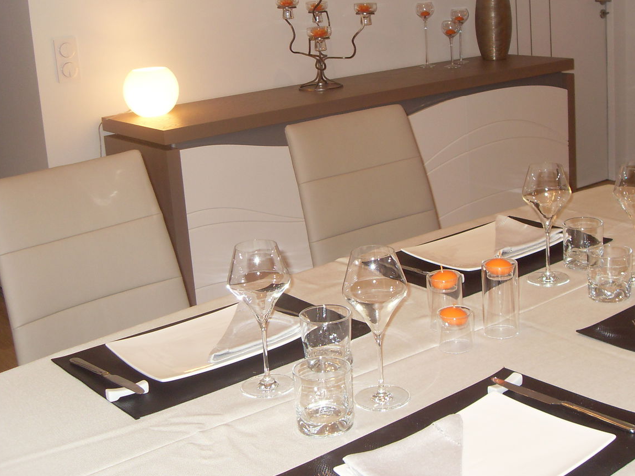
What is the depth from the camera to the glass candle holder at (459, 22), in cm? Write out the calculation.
Opposite edges: (457, 8), (461, 64)
True size across the line of sight ≈ 27.1 cm
Size in pixels = √((461 − 457)² + (64 − 8)²) = 56 px
Focal length ≈ 890 px
Depth = focal length × true size / size in pixels = 890 × 27.1 / 56 = 430.7 cm
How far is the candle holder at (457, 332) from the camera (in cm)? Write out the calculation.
Opposite edges: (455, 305), (455, 353)
True size across the line of sight ≈ 7.6 cm
Size in pixels = 353 − 305 = 48 px
Depth = focal length × true size / size in pixels = 890 × 7.6 / 48 = 140.9 cm
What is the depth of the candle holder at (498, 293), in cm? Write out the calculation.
Opposite edges: (499, 257), (501, 338)
True size across the line of sight ≈ 13.3 cm
Size in pixels = √((501 − 499)² + (338 − 257)²) = 81 px
Depth = focal length × true size / size in pixels = 890 × 13.3 / 81 = 146.1 cm
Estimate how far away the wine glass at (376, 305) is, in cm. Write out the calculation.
Opposite edges: (374, 245), (377, 410)
True size across the line of sight ≈ 22.9 cm
Size in pixels = √((377 − 374)² + (410 − 245)²) = 165 px
Depth = focal length × true size / size in pixels = 890 × 22.9 / 165 = 123.5 cm
